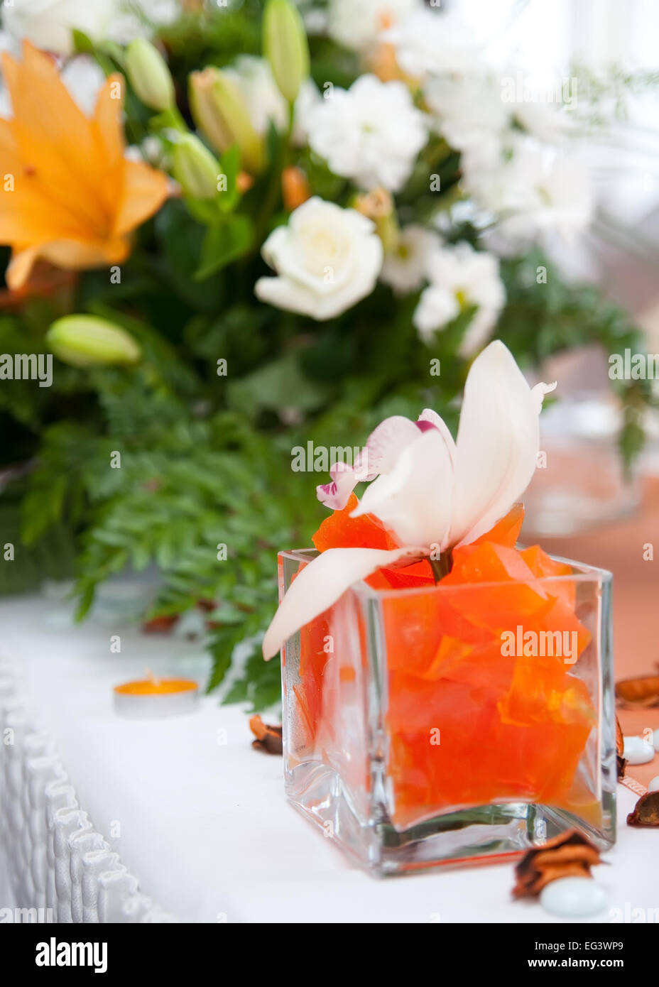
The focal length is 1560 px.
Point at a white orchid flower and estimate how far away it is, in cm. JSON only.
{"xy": [426, 485], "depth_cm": 51.5}
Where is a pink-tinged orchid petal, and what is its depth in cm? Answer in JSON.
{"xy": [493, 442], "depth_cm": 53.1}
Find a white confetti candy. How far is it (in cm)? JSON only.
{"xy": [573, 897], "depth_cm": 49.4}
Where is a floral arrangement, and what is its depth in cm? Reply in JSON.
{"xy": [444, 629], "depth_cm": 50.7}
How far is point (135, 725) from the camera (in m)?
0.687
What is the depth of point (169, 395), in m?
0.907
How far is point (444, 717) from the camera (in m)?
0.511
